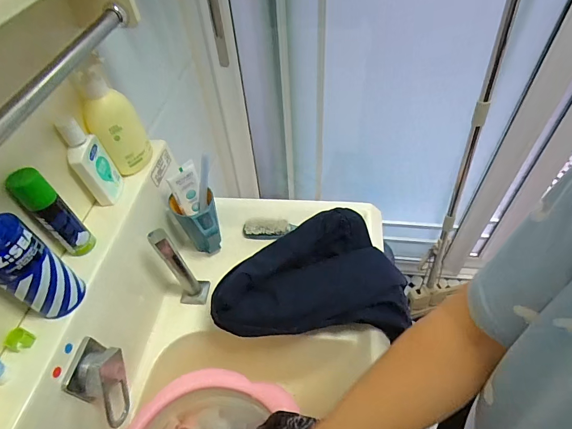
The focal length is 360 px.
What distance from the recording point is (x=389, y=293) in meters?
0.540

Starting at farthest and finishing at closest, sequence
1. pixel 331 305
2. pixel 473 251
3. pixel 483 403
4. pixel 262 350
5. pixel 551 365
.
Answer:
pixel 473 251
pixel 262 350
pixel 331 305
pixel 483 403
pixel 551 365

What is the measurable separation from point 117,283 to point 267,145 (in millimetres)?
720

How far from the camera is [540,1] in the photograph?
0.745 m

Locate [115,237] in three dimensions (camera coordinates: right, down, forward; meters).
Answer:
(-0.268, 0.037, 0.564)

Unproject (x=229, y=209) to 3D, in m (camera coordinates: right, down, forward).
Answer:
(-0.109, -0.010, 0.686)

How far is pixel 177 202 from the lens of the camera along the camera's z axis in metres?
0.594

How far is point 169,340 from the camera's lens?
55.7cm

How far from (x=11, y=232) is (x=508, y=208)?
1.417 metres

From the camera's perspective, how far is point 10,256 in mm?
335

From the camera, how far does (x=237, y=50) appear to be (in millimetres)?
896

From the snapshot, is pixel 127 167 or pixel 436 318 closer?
pixel 436 318

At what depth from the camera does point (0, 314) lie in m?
0.384

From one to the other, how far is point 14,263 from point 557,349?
0.441 m

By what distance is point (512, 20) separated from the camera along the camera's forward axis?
2.434 feet

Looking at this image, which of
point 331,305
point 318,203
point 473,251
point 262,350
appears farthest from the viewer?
point 473,251

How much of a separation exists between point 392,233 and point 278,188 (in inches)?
18.30

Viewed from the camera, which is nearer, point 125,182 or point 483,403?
point 483,403

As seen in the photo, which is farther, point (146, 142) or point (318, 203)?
point (318, 203)

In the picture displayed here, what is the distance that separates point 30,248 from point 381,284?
45.4cm

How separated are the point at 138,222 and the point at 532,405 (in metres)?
0.549

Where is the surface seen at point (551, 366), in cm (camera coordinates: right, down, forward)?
(16.6, 9.5, 22.4)

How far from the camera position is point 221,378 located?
521 millimetres
